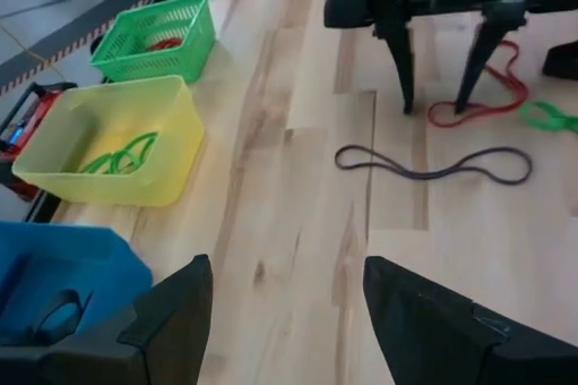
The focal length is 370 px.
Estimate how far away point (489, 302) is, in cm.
23.4
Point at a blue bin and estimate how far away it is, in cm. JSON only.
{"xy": [80, 259], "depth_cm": 37.1}
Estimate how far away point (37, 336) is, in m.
0.315
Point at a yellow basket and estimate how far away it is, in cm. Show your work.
Position in the image: (101, 114)
Edges: (29, 140), (200, 140)
Size in pixels = 200 - 29 = 171 px
Physical size ≈ 19.4 cm
Depth = focal length · physical size / size in pixels = 370 · 19.4 / 171 = 42.0 cm
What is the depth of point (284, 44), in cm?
44.7
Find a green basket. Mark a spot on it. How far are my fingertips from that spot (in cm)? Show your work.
Where the fingertips would meet: pixel (290, 271), depth ≈ 11.0 cm
Green basket: pixel (177, 18), depth ≈ 50.7 cm
Ahead = object depth - fingertip depth = 50.7 - 11.0 = 39.7 cm
Right of the fingertips ≈ -12.1 cm
Down from the fingertips ≈ -28.1 cm
Straight-line distance = √(ahead² + right² + down²) = √(39.7² + (-12.1)² + (-28.1)²) = 50.1 cm
